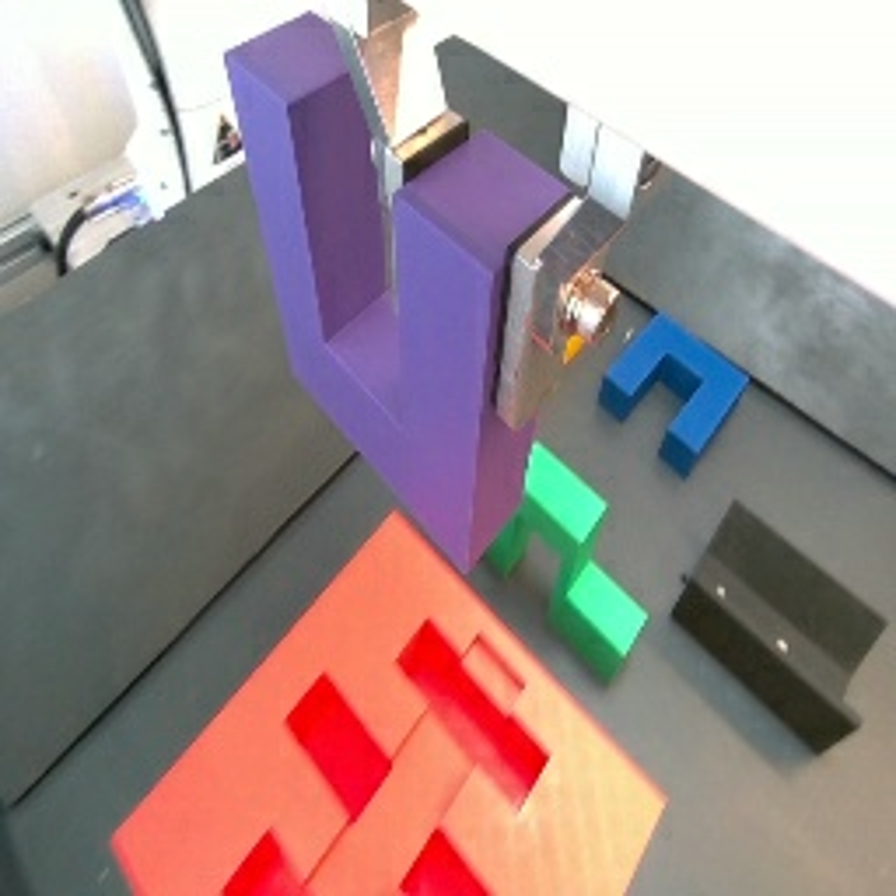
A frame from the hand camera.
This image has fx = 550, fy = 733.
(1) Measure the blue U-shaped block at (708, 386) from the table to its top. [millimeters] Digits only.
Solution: 30
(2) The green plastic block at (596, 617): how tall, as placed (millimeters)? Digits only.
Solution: 45
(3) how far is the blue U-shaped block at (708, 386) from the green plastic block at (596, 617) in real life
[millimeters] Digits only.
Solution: 232
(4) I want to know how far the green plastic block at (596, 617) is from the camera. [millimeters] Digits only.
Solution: 387
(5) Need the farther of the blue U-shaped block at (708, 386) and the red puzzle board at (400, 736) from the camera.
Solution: blue U-shaped block
